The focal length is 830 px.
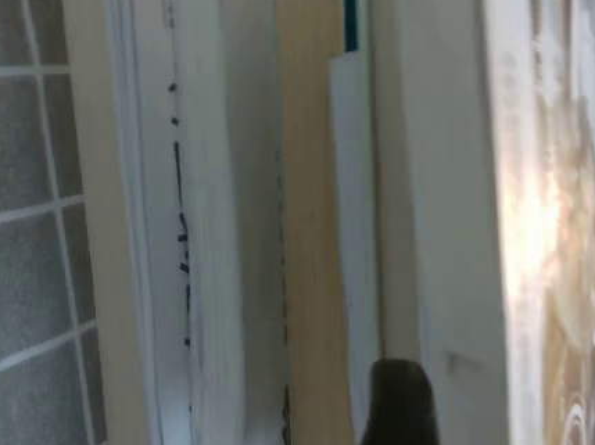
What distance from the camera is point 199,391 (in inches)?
9.50

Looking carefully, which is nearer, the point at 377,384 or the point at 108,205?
the point at 377,384

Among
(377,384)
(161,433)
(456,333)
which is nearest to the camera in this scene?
(377,384)

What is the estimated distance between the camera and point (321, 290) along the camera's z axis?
254mm

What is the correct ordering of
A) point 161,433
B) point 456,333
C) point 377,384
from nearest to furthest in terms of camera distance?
point 377,384 → point 456,333 → point 161,433

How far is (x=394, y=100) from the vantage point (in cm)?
21.6

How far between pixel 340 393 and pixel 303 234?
0.161 feet

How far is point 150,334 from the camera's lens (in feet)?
0.762

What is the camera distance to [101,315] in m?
0.271

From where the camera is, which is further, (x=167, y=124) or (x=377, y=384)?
(x=167, y=124)

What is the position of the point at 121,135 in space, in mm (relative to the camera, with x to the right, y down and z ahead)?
(-49, -24, 231)

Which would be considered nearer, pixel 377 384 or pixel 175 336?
pixel 377 384

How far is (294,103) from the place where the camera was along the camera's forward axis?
25.5cm

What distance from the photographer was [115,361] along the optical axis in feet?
0.884

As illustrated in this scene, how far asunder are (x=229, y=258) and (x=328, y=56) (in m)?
0.067

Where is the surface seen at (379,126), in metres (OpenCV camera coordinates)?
(0.022, -0.025, 0.220)

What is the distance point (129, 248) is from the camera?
23.4 cm

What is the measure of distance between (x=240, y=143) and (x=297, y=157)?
0.023 meters

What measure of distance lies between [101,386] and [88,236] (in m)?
0.050

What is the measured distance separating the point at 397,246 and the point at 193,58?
0.254ft

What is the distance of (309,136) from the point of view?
0.253 m

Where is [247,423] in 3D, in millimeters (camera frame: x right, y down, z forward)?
(-14, 58, 241)

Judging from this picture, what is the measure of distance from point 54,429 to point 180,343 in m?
0.052
